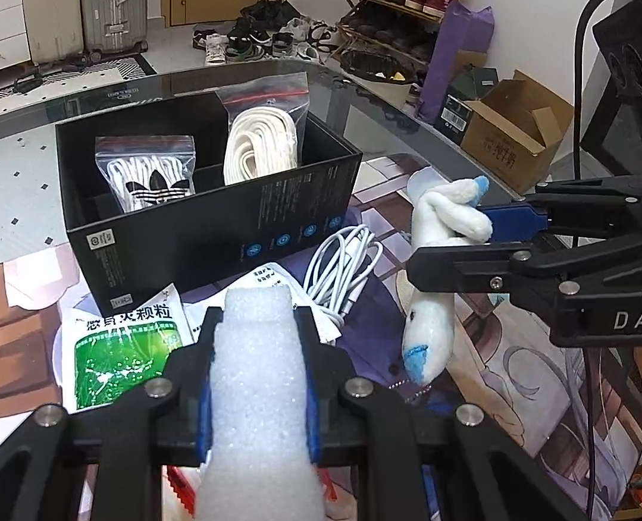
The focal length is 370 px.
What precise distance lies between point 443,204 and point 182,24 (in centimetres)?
247.5

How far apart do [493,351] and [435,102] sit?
1.39m

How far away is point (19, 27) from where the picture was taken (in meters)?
0.99

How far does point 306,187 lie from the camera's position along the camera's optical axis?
20.9 centimetres

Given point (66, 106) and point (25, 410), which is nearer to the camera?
point (25, 410)

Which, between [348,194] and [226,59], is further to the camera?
[226,59]

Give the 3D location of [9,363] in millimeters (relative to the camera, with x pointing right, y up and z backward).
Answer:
(-174, -67, -147)

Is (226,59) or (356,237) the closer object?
(356,237)

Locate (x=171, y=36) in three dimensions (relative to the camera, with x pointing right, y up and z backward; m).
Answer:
(-0.836, 1.300, -1.701)

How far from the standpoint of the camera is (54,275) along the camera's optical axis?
193 mm

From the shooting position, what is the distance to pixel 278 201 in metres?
0.20

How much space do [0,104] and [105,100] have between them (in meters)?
1.35

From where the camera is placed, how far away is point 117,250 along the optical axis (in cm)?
15.5

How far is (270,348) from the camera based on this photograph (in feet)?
0.32

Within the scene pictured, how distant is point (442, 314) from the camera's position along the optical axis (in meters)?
0.15

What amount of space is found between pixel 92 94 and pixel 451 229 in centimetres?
45.3

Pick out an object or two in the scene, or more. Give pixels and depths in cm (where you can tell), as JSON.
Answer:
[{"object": "black box", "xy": [226, 214], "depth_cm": 18.5}, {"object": "green packet", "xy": [119, 351], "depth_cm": 16.4}, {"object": "foam block", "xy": [262, 428], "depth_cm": 7.5}, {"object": "toy", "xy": [429, 325], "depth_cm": 15.4}, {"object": "coiled white cable", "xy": [340, 267]}]

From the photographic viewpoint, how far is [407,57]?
55.41 inches
